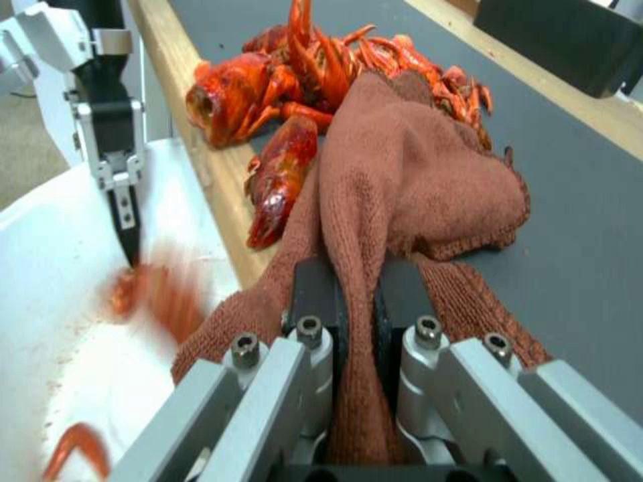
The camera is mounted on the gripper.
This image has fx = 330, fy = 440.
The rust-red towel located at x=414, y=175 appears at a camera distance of 15 cm.
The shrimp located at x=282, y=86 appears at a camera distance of 20 cm.
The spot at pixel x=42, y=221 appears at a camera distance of 25 cm.
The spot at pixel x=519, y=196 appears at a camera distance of 17 cm.
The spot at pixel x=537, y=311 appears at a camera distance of 16 cm.
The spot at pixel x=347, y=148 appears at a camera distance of 13 cm.
